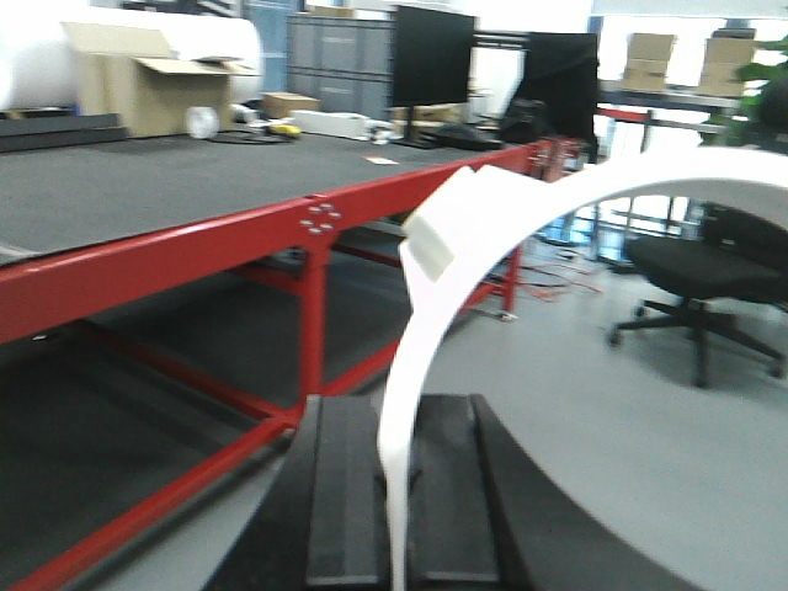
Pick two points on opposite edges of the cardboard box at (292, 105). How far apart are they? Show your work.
True size ≈ 24.2 cm
Edges: (262, 105), (319, 105)
Apparent size = 319 − 262 = 57 px
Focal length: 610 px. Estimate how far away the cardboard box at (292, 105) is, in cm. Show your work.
Distance = focal length × true size ÷ apparent size = 610 × 24.2 ÷ 57 = 259.0 cm
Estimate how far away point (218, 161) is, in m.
1.76
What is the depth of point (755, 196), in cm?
10.5
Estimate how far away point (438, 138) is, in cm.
223.2
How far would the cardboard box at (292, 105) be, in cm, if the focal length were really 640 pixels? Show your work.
Distance = focal length × true size ÷ apparent size = 640 × 24.2 ÷ 57 = 271.7 cm
